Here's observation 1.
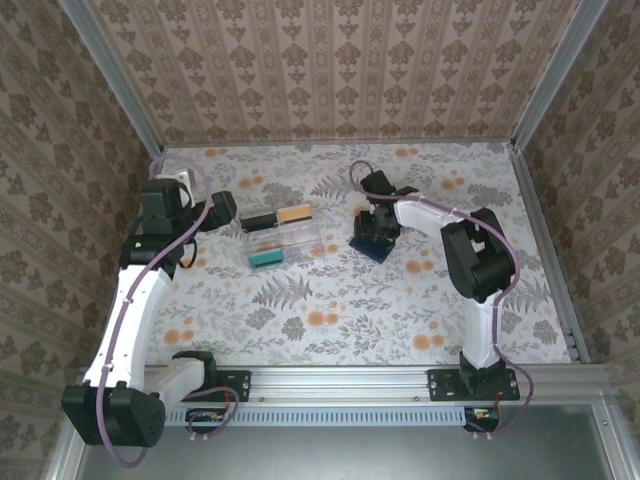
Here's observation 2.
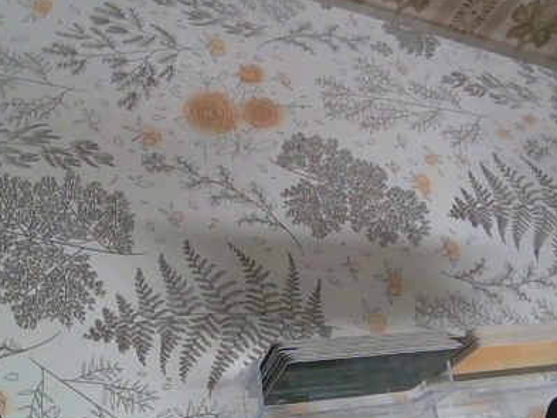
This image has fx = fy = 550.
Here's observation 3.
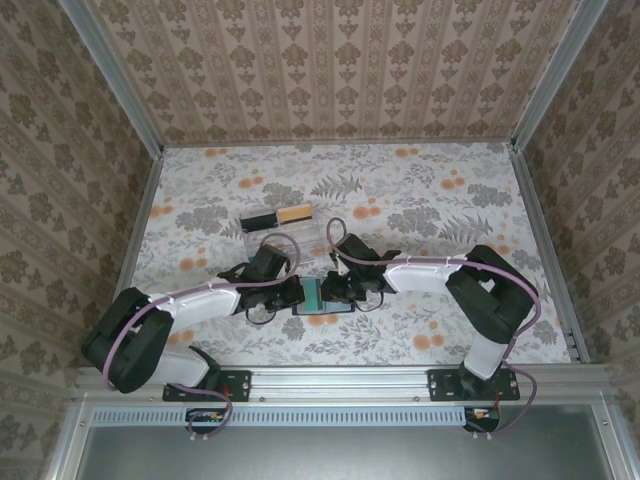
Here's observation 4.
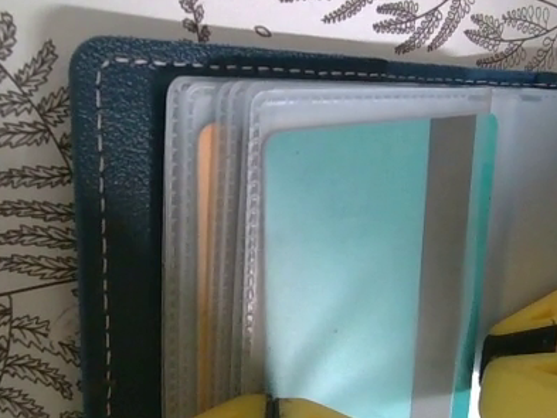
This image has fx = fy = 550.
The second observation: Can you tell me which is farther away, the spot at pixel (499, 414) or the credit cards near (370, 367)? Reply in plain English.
In terms of distance to the camera, between the spot at pixel (499, 414) and the credit cards near (370, 367) the larger belongs to the spot at pixel (499, 414).
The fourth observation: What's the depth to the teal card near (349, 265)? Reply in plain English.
The distance between the lens and the teal card near (349, 265) is 3.8 inches.
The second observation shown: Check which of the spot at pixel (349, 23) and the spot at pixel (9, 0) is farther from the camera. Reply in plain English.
Looking at the spot at pixel (349, 23) and the spot at pixel (9, 0), the one further back is the spot at pixel (349, 23).
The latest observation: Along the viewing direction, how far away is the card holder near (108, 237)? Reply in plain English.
The distance from the camera to the card holder near (108, 237) is 3.2 inches.
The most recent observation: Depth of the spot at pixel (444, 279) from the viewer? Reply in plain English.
The picture puts the spot at pixel (444, 279) at a depth of 4.4 inches.
